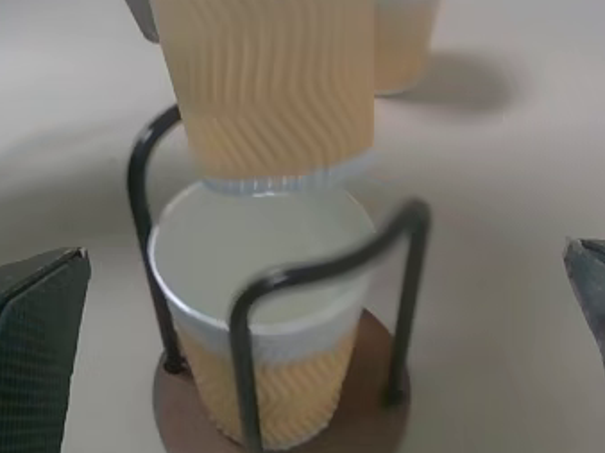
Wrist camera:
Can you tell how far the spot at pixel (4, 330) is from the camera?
~7.1 centimetres

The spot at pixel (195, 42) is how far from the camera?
~17.6 centimetres

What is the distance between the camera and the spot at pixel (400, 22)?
~40.0 centimetres

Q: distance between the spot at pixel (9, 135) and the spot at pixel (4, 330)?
~38.3 centimetres

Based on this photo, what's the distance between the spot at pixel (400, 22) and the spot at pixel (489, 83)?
~8.6 centimetres

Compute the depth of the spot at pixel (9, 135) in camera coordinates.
~41.9 centimetres

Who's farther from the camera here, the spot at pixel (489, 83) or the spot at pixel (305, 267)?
the spot at pixel (489, 83)

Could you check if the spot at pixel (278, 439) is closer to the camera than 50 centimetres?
yes

